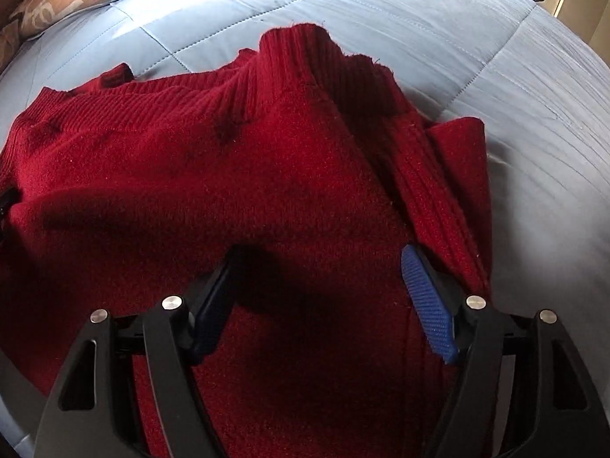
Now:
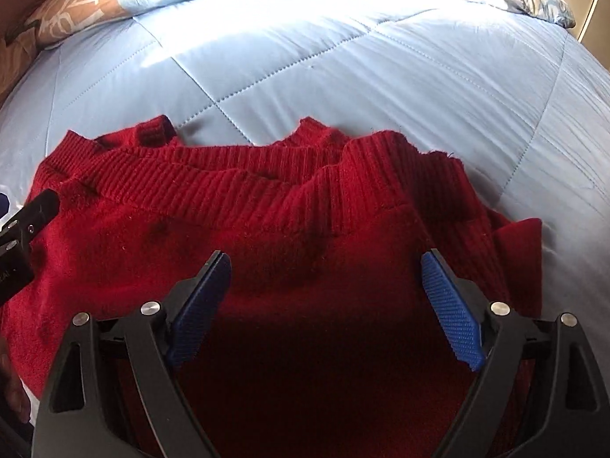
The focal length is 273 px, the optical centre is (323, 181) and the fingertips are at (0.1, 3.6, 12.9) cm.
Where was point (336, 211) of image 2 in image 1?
[250, 99]
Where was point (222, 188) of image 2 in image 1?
[158, 101]
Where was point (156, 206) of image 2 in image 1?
[103, 125]
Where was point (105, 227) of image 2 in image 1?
[60, 150]
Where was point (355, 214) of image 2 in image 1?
[265, 98]
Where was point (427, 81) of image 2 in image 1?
[372, 25]
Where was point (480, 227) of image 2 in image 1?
[408, 120]
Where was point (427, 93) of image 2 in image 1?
[371, 34]
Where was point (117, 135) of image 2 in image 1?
[84, 86]
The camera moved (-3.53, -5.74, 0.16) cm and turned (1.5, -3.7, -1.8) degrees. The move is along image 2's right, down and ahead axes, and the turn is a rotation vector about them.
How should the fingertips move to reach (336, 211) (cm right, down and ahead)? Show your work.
In image 1: (250, 99)
Lens distortion: small
With the camera's turn undone = (250, 99) rotated by (-1.5, 3.7, 1.8) degrees = (271, 106)
Shift in y = 106 - 211 = -105 px
Pixels from centre = 106 - 181 = -75 px
Depth = (focal length · move down - pixels from centre · move ahead) / shift = (273 · (-5.74) - (-75) · 0.16) / (-105) = (-1567.02 - (-12)) / (-105) = -1555.02 / (-105) = 14.8 cm
Right of the camera = (x - centre x) · depth / focal length = (336 - 323) · 14.8 / 273 = 0.7 cm
Down from the camera = (y - centre y) · depth / focal length = (211 - 181) · 14.8 / 273 = 1.6 cm
From the fingertips = (right, down, depth) - fingertips = (0.7, 1.6, 14.8) - (0.1, 3.6, 12.9) = (0.6, -2.0, 1.9) cm
Between the fingers? no
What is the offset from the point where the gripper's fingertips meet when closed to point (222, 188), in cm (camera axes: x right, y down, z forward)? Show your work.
In image 1: (158, 101)
Lens distortion: too large to triangulate
Estimated depth ≈ 16.5 cm
Right of the camera ≈ -6.5 cm
Down from the camera ≈ 0.5 cm
From the fingertips = (right, down, depth) - fingertips = (-6.5, 0.5, 16.5) - (0.1, 3.6, 12.9) = (-6.6, -3.1, 3.6) cm
Between the fingers? no
